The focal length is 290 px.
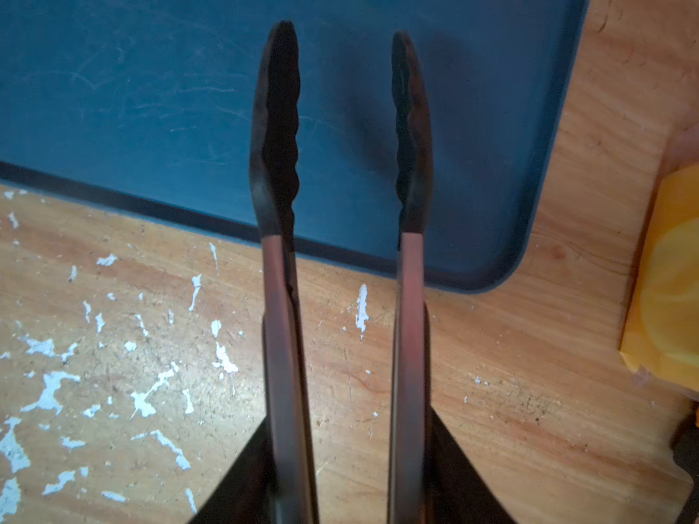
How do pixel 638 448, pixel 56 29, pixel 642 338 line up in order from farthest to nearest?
1. pixel 638 448
2. pixel 642 338
3. pixel 56 29

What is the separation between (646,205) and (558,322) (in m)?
0.095

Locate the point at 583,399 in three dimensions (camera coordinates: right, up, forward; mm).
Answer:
(163, -89, 206)

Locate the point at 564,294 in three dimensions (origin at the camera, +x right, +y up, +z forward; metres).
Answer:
(0.146, -0.020, 0.198)

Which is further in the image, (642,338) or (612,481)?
(612,481)

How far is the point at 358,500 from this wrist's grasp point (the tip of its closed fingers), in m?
0.143

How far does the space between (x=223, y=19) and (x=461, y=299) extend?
0.210 metres

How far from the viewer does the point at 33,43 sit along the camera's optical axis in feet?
0.516

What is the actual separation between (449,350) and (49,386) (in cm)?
24.7

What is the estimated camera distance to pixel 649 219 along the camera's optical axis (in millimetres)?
197

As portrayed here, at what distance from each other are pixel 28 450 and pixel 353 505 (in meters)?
0.202

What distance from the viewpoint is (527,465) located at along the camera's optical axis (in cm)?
20.6

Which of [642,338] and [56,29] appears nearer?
[56,29]

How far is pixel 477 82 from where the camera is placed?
17.7cm

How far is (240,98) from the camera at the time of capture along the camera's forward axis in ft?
0.549

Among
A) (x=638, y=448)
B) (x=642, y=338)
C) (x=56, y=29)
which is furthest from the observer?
(x=638, y=448)

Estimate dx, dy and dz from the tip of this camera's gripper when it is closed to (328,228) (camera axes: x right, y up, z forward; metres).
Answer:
(-0.014, 0.068, 0.083)

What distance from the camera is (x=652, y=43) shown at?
18.7 cm

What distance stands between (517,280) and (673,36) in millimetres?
180

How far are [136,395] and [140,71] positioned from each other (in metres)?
0.177

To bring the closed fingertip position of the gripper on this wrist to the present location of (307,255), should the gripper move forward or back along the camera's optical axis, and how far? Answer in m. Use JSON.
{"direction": "forward", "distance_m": 0.076}

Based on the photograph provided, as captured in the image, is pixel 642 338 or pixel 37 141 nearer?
pixel 37 141

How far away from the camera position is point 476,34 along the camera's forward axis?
174 millimetres

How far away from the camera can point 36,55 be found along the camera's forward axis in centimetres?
15.8

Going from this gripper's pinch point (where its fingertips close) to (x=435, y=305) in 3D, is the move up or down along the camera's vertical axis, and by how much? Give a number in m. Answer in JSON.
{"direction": "up", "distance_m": 0.022}

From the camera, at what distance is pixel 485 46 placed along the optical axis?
0.175m

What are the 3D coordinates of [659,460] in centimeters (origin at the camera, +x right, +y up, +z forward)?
(22.4, -13.4, 21.4)
